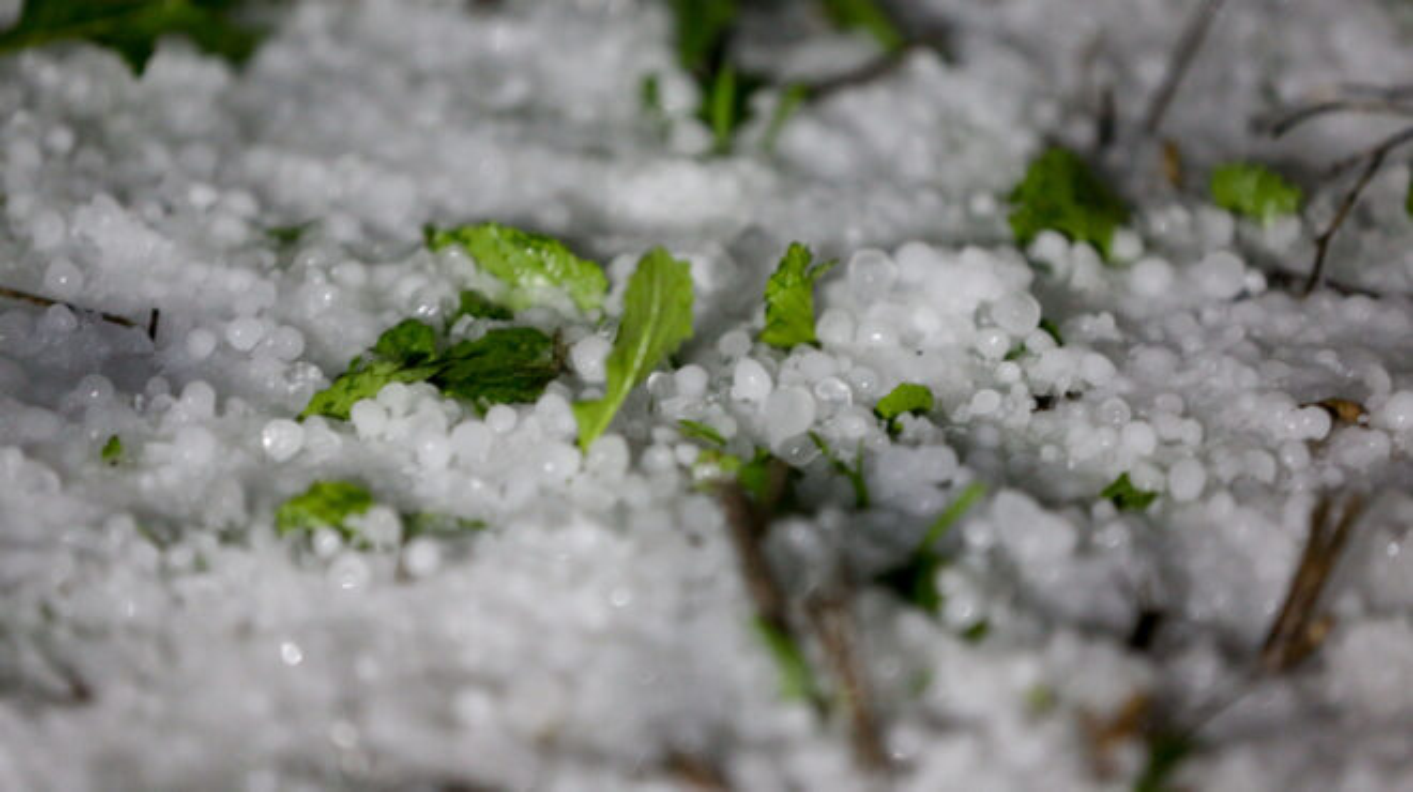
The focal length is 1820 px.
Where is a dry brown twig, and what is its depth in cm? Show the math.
Pixel: (818, 611)
Endpoints: (731, 480), (887, 765)
Apparent size = √((887 − 731)² + (765 − 480)²) = 325 px
True size ≈ 6.8 cm
Depth = focal length × true size ÷ apparent size = 1820 × 6.8 ÷ 325 = 38.1 cm
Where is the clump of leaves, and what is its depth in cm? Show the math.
Pixel: (446, 369)
Endpoints: (309, 401), (557, 356)
Apparent size = √((557 − 309)² + (401 − 356)²) = 252 px
True size ≈ 6.2 cm
Depth = focal length × true size ÷ apparent size = 1820 × 6.2 ÷ 252 = 44.8 cm
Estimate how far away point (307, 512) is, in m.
0.409
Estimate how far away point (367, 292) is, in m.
0.479
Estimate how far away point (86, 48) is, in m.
0.552
